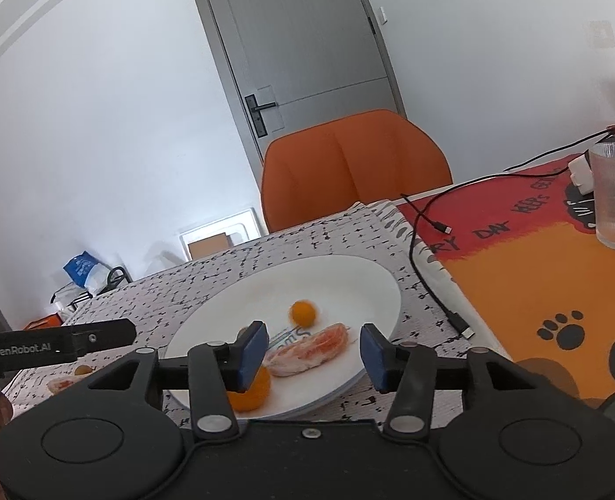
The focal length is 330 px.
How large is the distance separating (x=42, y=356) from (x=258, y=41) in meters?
1.763

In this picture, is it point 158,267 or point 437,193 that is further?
point 158,267

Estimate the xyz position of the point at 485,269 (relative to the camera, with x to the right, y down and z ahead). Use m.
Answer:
(0.178, 0.020, 0.296)

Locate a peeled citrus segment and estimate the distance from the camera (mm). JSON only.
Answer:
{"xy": [316, 349], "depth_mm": 233}

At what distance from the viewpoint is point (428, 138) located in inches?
29.80

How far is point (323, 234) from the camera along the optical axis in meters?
0.484

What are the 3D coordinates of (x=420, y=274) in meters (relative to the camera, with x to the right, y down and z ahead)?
(0.103, 0.022, 0.286)

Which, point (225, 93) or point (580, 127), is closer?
point (580, 127)

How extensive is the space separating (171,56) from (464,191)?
168.3 centimetres

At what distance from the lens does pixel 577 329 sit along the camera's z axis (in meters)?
0.179

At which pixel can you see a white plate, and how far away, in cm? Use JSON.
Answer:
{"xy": [346, 277], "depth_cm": 30.6}

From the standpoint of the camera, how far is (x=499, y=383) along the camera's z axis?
73 mm

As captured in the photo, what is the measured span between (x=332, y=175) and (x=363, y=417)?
689 mm

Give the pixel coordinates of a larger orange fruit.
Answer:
[254,393]

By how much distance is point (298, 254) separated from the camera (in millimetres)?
455

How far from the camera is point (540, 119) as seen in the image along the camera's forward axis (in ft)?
2.104

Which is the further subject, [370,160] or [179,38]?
[179,38]

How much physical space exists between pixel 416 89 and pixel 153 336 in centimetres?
149.9

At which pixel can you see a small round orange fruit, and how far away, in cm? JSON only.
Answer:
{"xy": [303, 312], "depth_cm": 28.7}

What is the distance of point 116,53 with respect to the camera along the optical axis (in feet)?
4.605

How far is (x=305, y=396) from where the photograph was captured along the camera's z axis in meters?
0.209
